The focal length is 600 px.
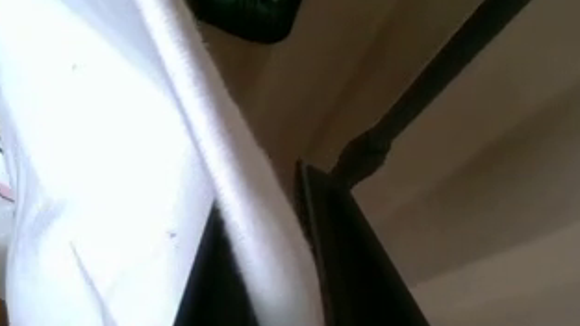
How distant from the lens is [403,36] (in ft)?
2.480

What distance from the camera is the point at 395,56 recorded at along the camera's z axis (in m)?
0.791

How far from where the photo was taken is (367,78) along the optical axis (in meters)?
0.868

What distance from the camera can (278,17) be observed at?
723 mm
